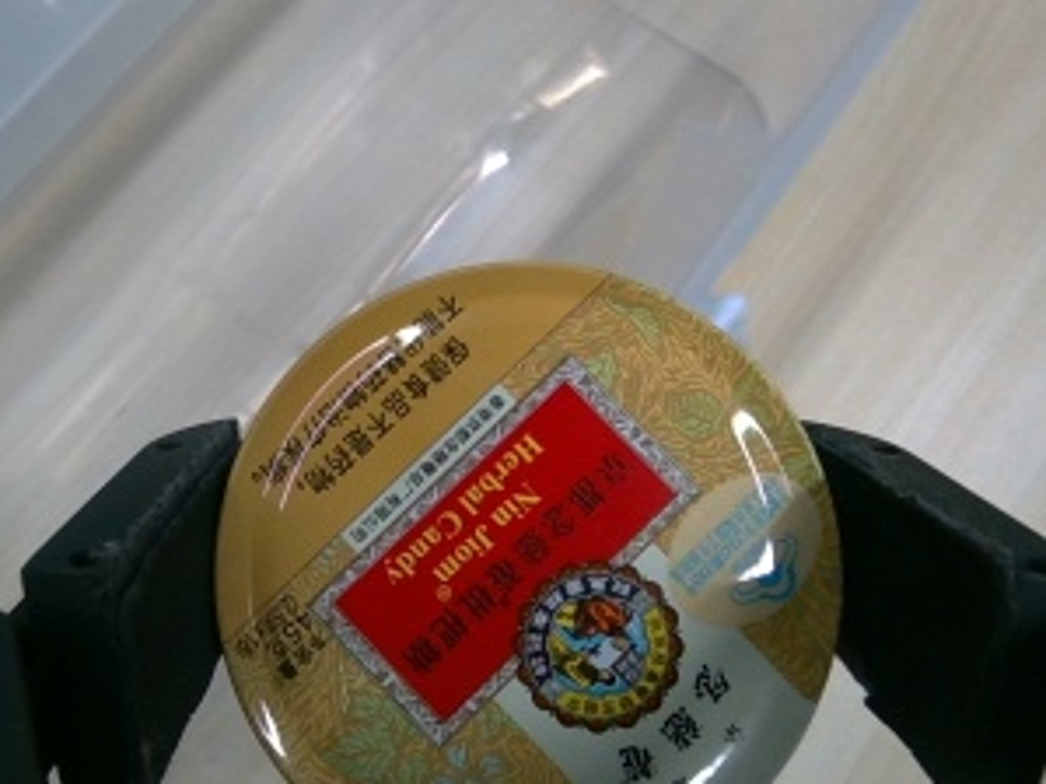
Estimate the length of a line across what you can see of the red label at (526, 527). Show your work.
Actual span ≈ 3.3 cm
Opposite edges: (390, 661), (618, 439)
Span in pixels = sqrt((618 - 390)^2 + (661 - 439)^2) = 318 px
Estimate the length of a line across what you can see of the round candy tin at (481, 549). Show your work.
Actual span ≈ 6.5 cm
Opposite edges: (222, 549), (834, 549)
Span in pixels = 834 - 222 = 612 px
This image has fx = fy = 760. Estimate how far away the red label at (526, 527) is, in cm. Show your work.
Distance from the camera = focal length * actual span / span in pixels = 760 * 3.3 / 318 = 7.9 cm
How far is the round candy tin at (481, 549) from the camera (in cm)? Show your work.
Distance from the camera = focal length * actual span / span in pixels = 760 * 6.5 / 612 = 8.1 cm
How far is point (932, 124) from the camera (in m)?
0.259
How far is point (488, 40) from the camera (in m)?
0.268
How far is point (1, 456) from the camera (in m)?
0.240
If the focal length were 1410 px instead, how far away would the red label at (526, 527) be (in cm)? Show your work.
Distance from the camera = focal length * actual span / span in pixels = 1410 * 3.3 / 318 = 14.6 cm
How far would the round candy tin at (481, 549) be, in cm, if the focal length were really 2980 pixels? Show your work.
Distance from the camera = focal length * actual span / span in pixels = 2980 * 6.5 / 612 = 31.7 cm
